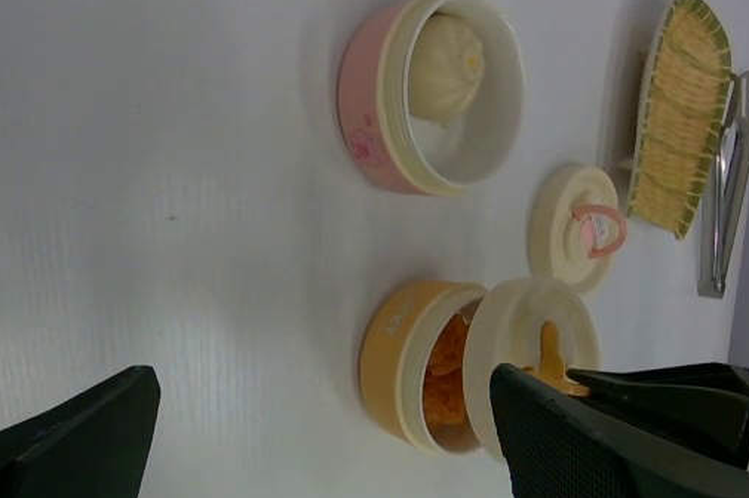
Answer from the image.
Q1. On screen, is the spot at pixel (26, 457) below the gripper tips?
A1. yes

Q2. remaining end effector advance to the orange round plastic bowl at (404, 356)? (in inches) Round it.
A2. 5

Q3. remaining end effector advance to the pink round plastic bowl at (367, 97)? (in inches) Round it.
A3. 8

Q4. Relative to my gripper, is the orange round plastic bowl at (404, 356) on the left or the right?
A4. right

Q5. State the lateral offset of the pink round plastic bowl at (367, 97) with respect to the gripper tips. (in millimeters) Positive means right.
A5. 26

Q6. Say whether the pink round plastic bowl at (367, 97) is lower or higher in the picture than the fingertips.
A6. higher

